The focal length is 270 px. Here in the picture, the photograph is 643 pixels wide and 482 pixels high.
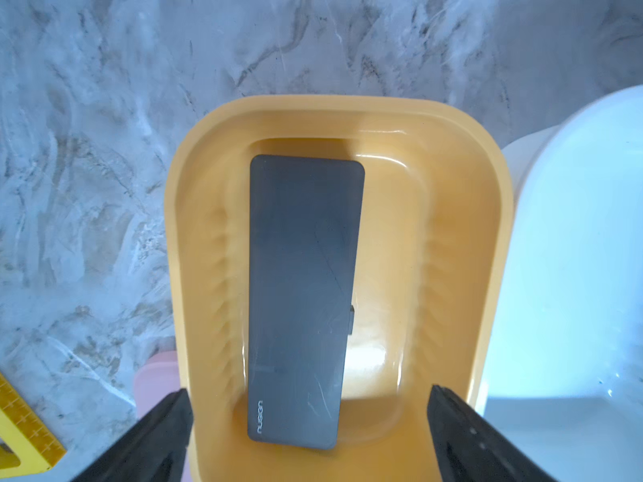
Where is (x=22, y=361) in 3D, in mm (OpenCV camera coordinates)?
(-250, 94, 212)

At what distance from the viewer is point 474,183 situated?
13.8 cm

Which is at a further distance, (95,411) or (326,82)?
(95,411)

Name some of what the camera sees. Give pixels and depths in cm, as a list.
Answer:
- black case (300, 300): 16.8 cm
- yellow box (488, 250): 13.2 cm

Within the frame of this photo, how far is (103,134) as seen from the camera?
0.177m

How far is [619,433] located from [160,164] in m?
0.385

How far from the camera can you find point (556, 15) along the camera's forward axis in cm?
16.8

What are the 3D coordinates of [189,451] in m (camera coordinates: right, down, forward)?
(-0.079, 0.117, 0.153)

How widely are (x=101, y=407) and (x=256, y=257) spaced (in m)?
0.206

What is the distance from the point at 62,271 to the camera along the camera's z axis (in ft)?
0.645

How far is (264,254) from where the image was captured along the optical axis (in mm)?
161

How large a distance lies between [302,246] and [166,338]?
14.1 cm

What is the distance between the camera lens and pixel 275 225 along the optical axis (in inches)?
6.21

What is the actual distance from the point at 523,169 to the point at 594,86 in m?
0.107

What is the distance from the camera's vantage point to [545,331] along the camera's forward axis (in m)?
0.208

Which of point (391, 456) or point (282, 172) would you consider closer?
point (282, 172)

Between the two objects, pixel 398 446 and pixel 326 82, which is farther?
pixel 398 446

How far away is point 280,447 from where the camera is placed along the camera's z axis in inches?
8.18
